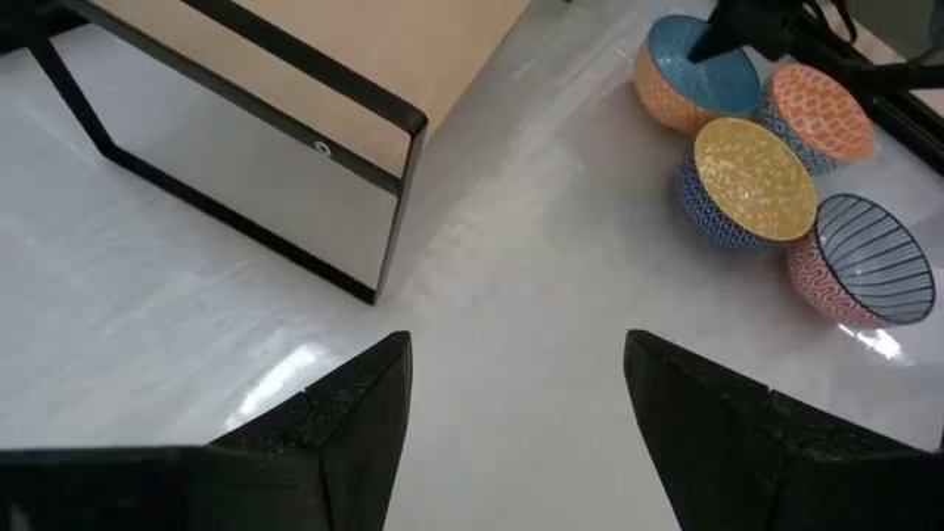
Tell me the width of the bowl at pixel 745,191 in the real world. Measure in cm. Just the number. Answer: 12
